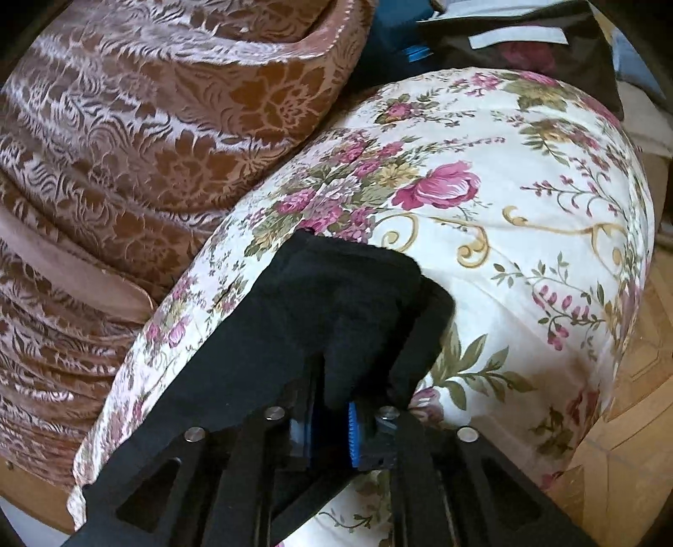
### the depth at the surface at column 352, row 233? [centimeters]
20.0cm

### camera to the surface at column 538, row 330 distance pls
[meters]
0.081m

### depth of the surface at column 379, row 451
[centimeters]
6.6cm

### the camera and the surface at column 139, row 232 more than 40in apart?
No

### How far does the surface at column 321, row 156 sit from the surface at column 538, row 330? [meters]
0.387m

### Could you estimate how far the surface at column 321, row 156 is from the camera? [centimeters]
37.2cm

